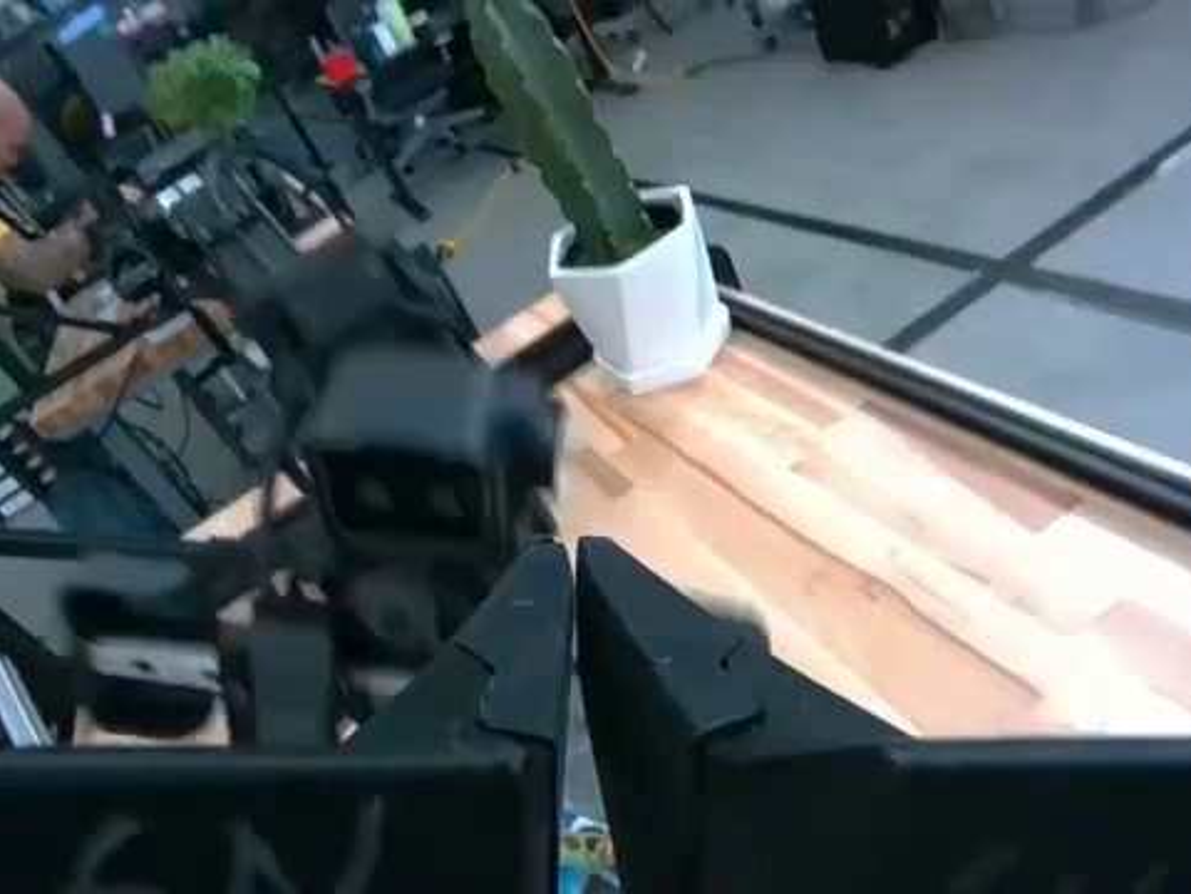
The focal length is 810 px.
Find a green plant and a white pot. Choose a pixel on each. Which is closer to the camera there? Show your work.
Green plant: at (532, 78), depth ≈ 61.3 cm
White pot: at (648, 311), depth ≈ 68.9 cm
Comparison: 61.3 < 68.9
Closer to the camera: green plant
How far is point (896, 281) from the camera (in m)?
2.125
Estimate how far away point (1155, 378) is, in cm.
153.7
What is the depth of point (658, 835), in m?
0.072
